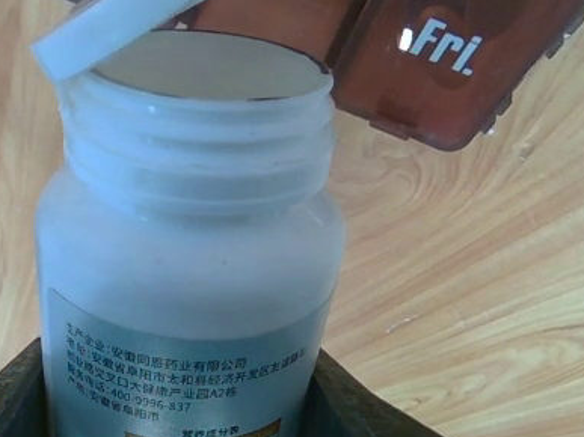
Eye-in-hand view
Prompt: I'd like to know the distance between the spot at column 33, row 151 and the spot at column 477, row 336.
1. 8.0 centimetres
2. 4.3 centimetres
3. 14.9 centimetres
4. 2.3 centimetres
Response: 3

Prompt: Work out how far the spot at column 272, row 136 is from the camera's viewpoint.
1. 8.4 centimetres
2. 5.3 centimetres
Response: 1

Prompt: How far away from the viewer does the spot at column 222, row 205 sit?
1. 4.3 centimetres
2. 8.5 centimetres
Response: 2

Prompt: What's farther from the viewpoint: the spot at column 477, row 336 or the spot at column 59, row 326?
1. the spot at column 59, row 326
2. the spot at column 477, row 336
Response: 2

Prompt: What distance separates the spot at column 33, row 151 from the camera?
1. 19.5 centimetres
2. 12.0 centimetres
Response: 1

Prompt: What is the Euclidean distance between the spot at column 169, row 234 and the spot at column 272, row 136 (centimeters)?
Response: 1.8 centimetres

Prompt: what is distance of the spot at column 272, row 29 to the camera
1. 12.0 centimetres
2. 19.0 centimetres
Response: 1

